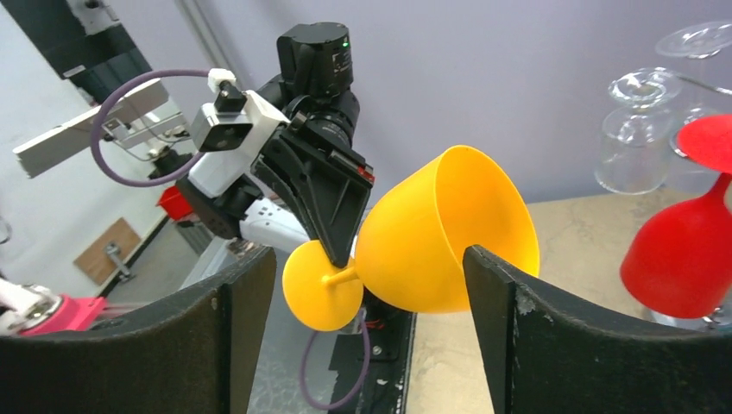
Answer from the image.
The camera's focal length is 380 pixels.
### Determine whether the surface at column 167, row 263 is positioned farther from the camera than the surface at column 158, row 324.
yep

### Is the surface at column 648, row 65 nearer to the point the photo was taken from than the surface at column 599, row 203?
yep

### Which is further off, the surface at column 610, row 249 or the surface at column 493, row 304?
the surface at column 610, row 249

### Say the depth of the surface at column 208, row 392. Round it. Spell it out.
nine centimetres

